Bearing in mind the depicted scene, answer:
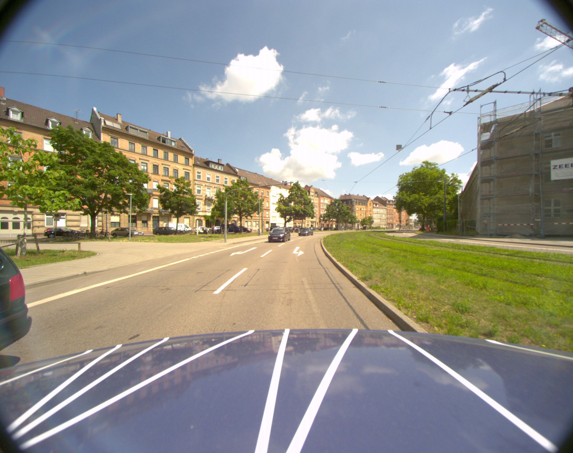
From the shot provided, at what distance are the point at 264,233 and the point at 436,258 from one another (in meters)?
32.9

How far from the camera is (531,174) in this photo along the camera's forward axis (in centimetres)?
1986

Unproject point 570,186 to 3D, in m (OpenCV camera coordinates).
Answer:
(27.18, -4.06, 19.31)

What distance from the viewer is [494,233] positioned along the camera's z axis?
845 inches

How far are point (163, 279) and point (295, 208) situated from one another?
136ft

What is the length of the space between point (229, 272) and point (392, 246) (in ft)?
39.0

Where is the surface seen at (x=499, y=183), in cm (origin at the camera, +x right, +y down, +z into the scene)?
(2381, -506, 2267)

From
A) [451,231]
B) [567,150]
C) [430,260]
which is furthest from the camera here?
[451,231]

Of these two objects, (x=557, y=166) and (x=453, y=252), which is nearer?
(x=453, y=252)

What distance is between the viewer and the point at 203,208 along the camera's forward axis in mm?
49183

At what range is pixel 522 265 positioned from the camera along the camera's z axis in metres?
7.33

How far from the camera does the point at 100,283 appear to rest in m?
6.53

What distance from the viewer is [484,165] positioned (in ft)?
77.4

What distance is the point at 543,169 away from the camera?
20.3 m

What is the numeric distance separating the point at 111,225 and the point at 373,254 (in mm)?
43493

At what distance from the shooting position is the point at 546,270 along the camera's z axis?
251 inches

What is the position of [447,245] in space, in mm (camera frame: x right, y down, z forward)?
(11661, 1209, 14716)

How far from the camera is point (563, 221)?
19557 millimetres

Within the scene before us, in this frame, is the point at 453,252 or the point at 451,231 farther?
the point at 451,231

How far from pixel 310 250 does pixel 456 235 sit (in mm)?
23674

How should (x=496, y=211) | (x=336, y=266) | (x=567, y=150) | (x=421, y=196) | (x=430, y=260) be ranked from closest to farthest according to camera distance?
(x=336, y=266) < (x=430, y=260) < (x=567, y=150) < (x=496, y=211) < (x=421, y=196)

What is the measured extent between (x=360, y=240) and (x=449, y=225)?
826 inches

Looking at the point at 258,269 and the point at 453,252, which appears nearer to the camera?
the point at 258,269
